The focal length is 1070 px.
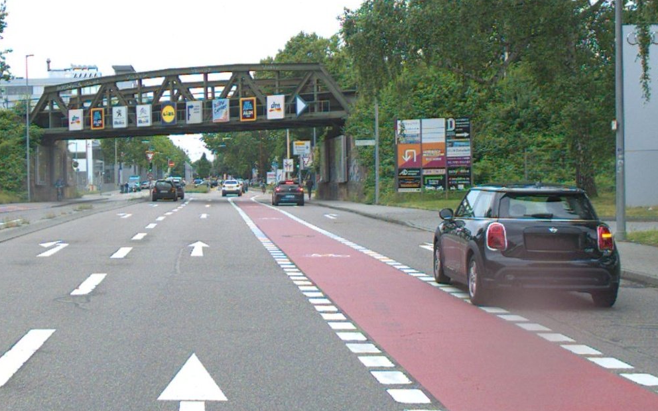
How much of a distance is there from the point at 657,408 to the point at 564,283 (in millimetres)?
4784

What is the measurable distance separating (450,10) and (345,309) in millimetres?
26167

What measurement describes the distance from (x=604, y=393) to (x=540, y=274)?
4.17 m

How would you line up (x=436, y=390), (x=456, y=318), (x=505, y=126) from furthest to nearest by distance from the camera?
(x=505, y=126)
(x=456, y=318)
(x=436, y=390)

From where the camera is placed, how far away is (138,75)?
2992 inches

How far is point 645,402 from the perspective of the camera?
7685mm

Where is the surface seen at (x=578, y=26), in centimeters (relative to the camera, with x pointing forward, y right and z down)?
(4274, 965, -667)

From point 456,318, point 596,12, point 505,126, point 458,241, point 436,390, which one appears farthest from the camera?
point 505,126

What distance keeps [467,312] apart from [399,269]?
218 inches

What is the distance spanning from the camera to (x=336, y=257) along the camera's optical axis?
20.3m

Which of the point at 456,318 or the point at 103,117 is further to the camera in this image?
the point at 103,117

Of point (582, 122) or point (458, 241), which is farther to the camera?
point (582, 122)

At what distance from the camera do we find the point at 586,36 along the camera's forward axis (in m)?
40.8

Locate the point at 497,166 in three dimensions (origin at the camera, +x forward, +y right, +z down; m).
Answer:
(56.04, 8.57, -1.93)

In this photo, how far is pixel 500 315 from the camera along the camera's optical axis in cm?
1220

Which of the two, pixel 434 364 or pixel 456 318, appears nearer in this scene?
pixel 434 364

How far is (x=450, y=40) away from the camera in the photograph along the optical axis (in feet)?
123

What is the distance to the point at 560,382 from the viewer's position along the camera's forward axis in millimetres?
8421

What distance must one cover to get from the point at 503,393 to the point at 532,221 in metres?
4.73

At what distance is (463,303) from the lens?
1333 cm

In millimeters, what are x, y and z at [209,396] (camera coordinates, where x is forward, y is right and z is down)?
(7541, -839, 1280)

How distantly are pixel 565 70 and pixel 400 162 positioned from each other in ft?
49.4

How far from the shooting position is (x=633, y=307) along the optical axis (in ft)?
41.5
